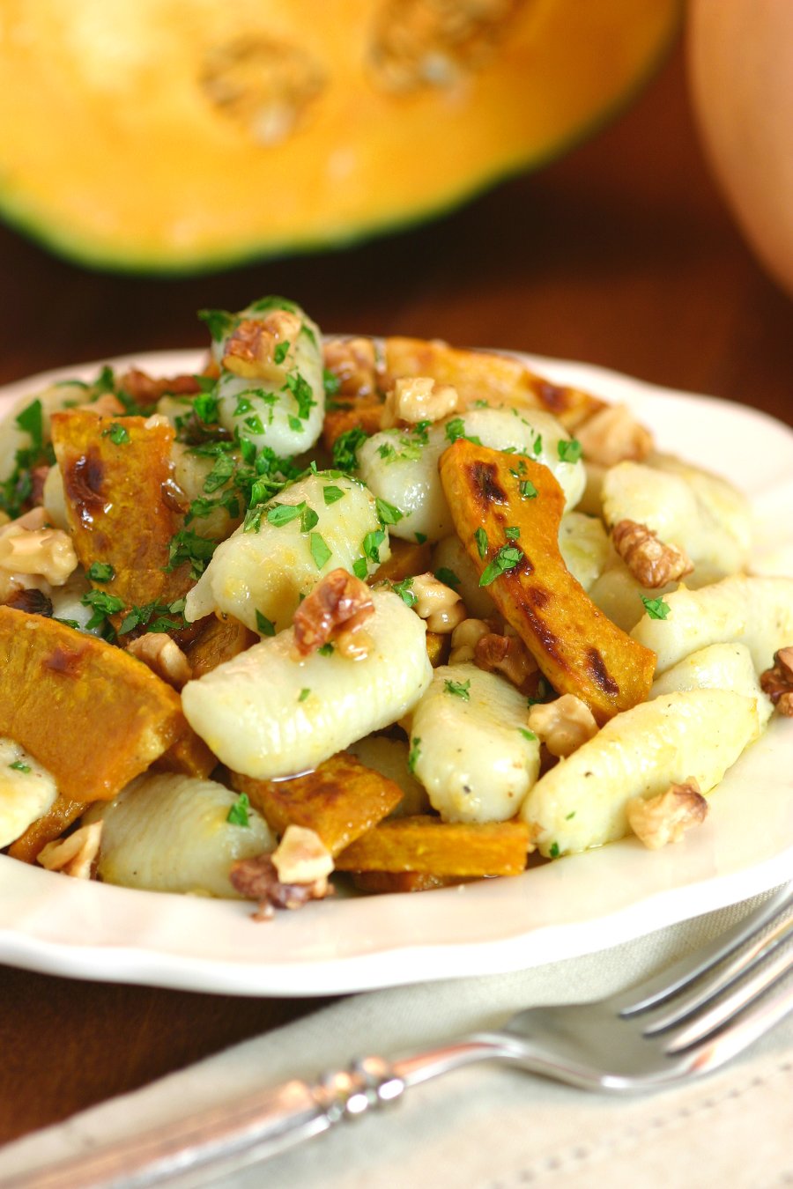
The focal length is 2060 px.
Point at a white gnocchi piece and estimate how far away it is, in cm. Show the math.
Pixel: (310, 695)
Opposite edges: (201, 734), (425, 649)
Size in the image = √((425 − 201)² + (734 − 649)²) = 240 px
Physical size ≈ 3.1 cm
Depth = focal length × physical size / size in the image = 2060 × 3.1 / 240 = 26.6 cm
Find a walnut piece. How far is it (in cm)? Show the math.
Pixel: (272, 887)
Opposite edges: (230, 875), (332, 894)
Size in the image = √((332 − 230)² + (894 − 875)²) = 104 px
Physical size ≈ 1.3 cm
Depth = focal length × physical size / size in the image = 2060 × 1.3 / 104 = 25.8 cm
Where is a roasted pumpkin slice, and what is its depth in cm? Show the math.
Pixel: (540, 578)
Opposite edges: (456, 442), (621, 709)
Size in the image = √((621 − 456)² + (709 − 442)²) = 314 px
Physical size ≈ 4.4 cm
Depth = focal length × physical size / size in the image = 2060 × 4.4 / 314 = 28.9 cm
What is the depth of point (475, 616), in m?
0.302
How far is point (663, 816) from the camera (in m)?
0.263
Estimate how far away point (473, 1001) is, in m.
0.258
